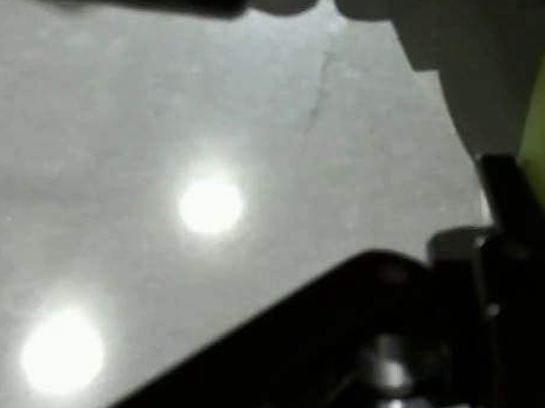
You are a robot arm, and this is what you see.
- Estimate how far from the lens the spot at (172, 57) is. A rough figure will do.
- The spot at (172, 57) sits about 20 centimeters away.
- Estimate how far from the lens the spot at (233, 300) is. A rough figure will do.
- The spot at (233, 300) sits about 25 centimeters away.
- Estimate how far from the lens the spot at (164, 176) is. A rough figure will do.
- The spot at (164, 176) sits about 22 centimeters away.
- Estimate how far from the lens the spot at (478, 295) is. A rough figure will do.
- The spot at (478, 295) sits about 12 centimeters away.
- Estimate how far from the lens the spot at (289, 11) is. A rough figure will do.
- The spot at (289, 11) sits about 20 centimeters away.
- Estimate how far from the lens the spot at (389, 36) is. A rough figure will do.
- The spot at (389, 36) sits about 20 centimeters away.
